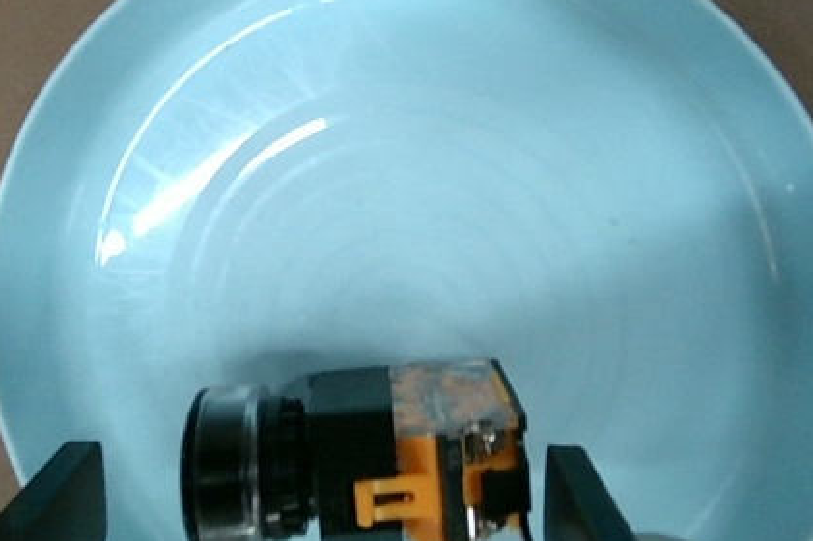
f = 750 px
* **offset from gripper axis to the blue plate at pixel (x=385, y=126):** 0.013 m right, 0.079 m up.
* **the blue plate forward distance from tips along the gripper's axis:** 0.009 m.
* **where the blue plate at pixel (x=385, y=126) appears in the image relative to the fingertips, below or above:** Above.
